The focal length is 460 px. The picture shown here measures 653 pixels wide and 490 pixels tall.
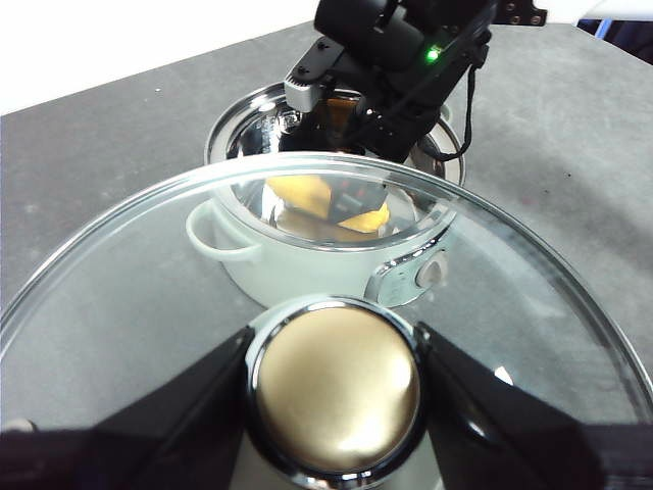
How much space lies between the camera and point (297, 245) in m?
0.363

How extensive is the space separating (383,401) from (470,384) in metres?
0.020

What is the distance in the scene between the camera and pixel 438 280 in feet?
1.555

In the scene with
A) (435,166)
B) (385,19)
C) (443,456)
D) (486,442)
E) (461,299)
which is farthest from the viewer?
(461,299)

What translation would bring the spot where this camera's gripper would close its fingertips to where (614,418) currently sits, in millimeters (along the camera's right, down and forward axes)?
(111, 41, 51)

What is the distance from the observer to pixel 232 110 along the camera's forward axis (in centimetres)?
45.4

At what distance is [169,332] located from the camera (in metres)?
0.453

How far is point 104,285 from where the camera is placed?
1.579ft

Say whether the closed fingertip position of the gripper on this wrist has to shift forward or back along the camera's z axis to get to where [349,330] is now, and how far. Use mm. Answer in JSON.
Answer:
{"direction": "back", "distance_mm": 22}

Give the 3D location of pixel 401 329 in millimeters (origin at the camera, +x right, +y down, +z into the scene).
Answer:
(16, 20, 113)

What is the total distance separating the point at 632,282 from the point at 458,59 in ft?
1.164

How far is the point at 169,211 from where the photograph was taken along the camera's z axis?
203mm

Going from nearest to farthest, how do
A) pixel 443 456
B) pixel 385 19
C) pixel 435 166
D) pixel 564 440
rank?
pixel 564 440, pixel 443 456, pixel 385 19, pixel 435 166

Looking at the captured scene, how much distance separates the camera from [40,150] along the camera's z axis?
1.991 ft

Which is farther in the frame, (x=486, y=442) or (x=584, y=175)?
(x=584, y=175)

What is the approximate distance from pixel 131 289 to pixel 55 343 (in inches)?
3.23

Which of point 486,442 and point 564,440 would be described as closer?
point 564,440

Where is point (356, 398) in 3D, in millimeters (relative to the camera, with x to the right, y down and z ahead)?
(5, 34, 102)

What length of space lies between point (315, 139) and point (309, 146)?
1.0cm

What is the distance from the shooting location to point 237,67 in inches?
29.38

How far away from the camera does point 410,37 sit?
31.6 cm

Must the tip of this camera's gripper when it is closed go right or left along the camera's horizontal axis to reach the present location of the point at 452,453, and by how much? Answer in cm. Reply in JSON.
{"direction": "right", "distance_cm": 2.5}

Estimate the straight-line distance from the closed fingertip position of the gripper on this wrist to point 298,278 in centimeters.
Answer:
25.7

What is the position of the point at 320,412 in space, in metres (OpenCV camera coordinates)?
(-0.003, 0.036, 0.100)

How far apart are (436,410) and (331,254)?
10.15 inches

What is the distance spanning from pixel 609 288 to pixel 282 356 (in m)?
0.514
